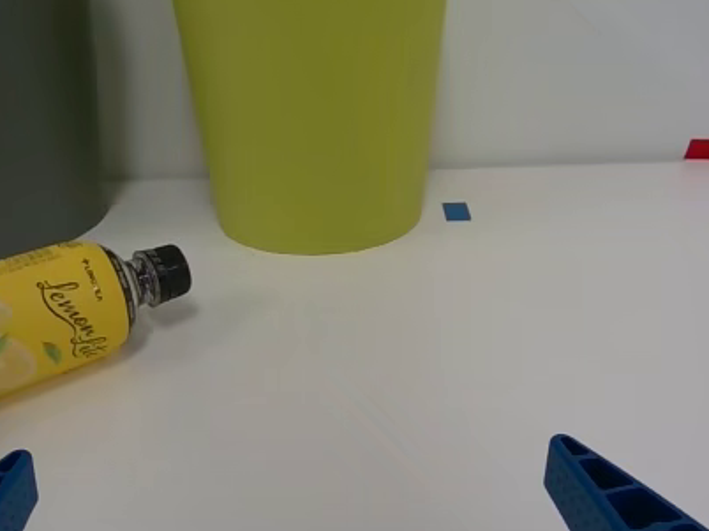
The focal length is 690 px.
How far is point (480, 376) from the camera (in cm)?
34.1
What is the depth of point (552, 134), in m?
0.616
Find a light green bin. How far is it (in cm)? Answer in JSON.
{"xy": [311, 46], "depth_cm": 40.9}
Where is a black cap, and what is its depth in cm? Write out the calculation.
Pixel: (171, 270)
Edges: (155, 249), (180, 295)
Span in the image = sqrt((180 - 155)**2 + (295 - 249)**2) = 52 px
Actual span ~ 3.0 cm
Depth = focal length * actual span / span in the image = 690 * 3.0 / 52 = 39.8 cm
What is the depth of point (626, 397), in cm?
31.9
